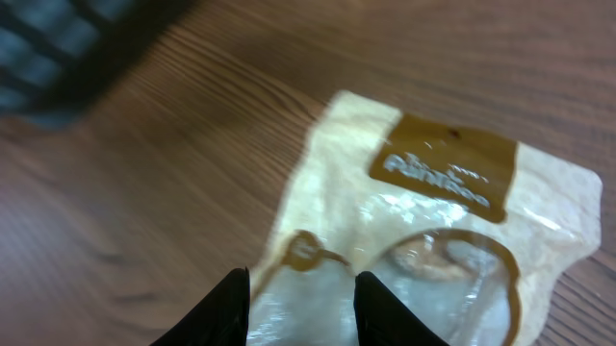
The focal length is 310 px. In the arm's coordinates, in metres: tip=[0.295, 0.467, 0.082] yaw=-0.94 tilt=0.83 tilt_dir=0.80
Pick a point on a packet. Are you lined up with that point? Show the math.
Packet: pixel (433, 205)
Where the gripper would land if it went straight down: (331, 290)
Error right in the image ≈ 0.054 m
Error up in the image ≈ 0.040 m
Image right, in the arm's axes = (cos(yaw), sin(yaw)) = (cos(-0.94), sin(-0.94)) = (0.590, -0.808)
Image up, in the arm's axes = (-sin(yaw), cos(yaw)) = (0.808, 0.590)
Move = error right × image right + error up × image up = 0.054 × (0.590, -0.808) + 0.040 × (0.808, 0.590) = (0.064, -0.020) m
Goal = tip + move = (0.295, 0.467) + (0.064, -0.020) = (0.359, 0.447) m
Distance to move = √(0.064² + (-0.020)²) = 0.067 m
Lined up (within 0.02 m)? 0.067 ≥ 0.02, so no
